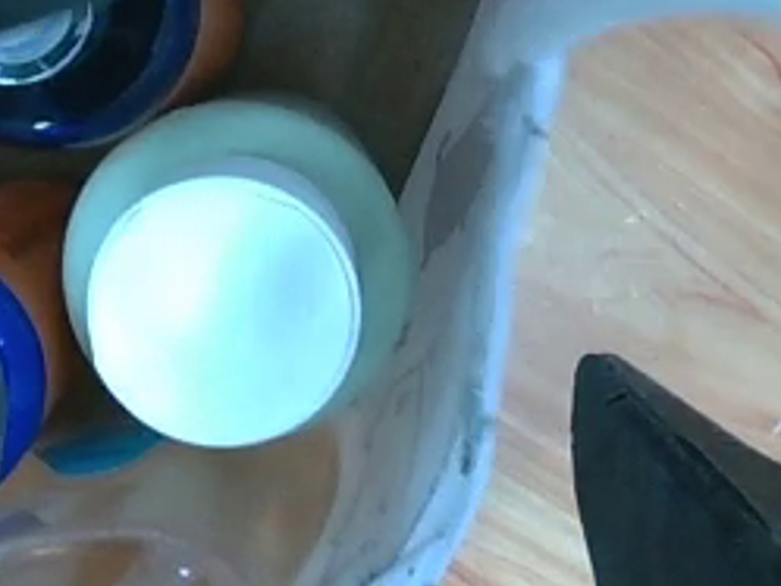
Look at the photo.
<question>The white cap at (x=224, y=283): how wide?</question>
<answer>4.6 centimeters.</answer>
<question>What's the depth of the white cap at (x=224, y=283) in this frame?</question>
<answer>20.6 centimeters.</answer>
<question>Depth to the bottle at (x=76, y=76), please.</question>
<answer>21.9 centimeters.</answer>
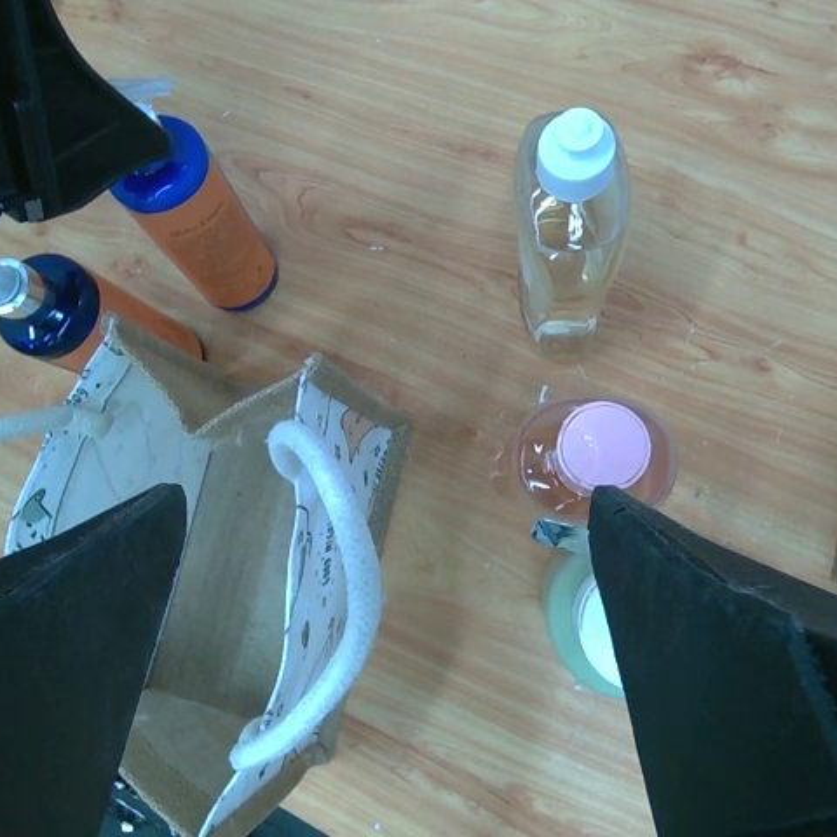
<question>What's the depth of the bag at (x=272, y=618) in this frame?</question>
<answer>43.2 centimeters.</answer>
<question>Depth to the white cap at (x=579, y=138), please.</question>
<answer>25.8 centimeters.</answer>
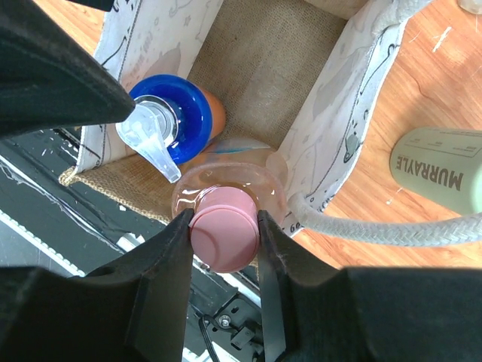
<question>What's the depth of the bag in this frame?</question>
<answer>29.0 centimeters.</answer>
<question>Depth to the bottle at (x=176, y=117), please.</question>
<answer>15.7 centimeters.</answer>
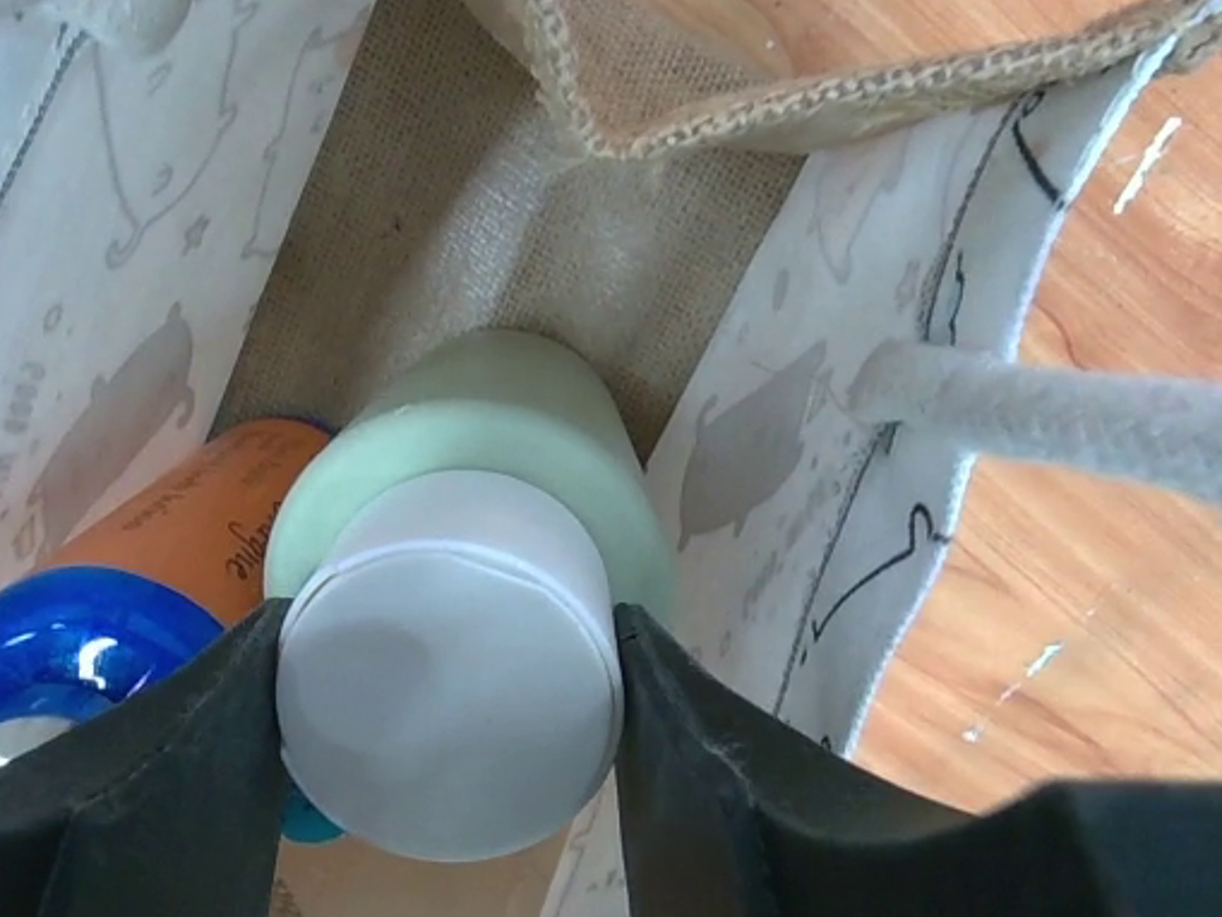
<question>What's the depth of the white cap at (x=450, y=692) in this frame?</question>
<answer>12.0 centimeters.</answer>
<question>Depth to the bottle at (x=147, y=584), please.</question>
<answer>15.3 centimeters.</answer>
